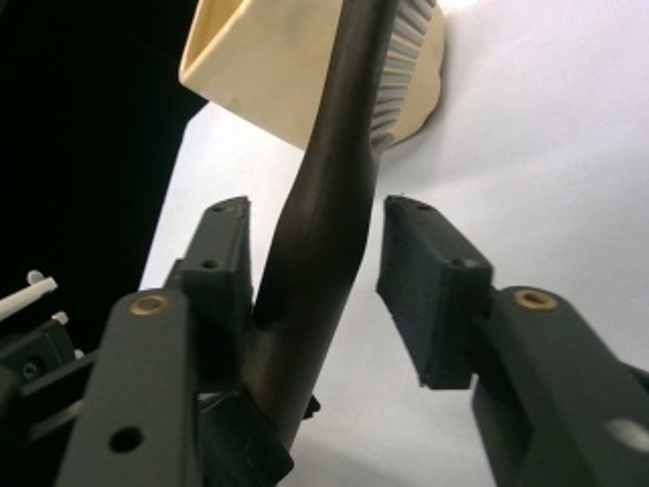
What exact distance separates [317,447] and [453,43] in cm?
21.9

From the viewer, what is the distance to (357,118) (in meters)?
0.079

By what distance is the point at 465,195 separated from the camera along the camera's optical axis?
0.658 feet

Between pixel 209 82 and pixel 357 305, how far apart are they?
0.131m

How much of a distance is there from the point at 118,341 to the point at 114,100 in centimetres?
132.7

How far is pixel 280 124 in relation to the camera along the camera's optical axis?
22.9 centimetres

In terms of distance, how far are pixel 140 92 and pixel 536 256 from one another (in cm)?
131.5

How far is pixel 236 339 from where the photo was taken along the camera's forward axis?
0.076m

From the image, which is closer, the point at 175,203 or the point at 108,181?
the point at 175,203

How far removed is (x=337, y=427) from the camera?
8.26 inches

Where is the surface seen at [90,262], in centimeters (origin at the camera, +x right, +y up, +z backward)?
(-62.9, -5.2, -113.0)

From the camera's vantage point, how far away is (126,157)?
1.205 m

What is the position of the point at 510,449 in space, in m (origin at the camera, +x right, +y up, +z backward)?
(0.028, -0.031, -0.068)

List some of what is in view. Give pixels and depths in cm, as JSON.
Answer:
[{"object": "handle", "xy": [317, 234], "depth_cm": 8.9}]

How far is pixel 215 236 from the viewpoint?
3.34 inches

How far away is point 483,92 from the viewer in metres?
0.213

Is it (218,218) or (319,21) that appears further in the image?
(319,21)

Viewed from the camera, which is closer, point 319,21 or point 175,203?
point 319,21
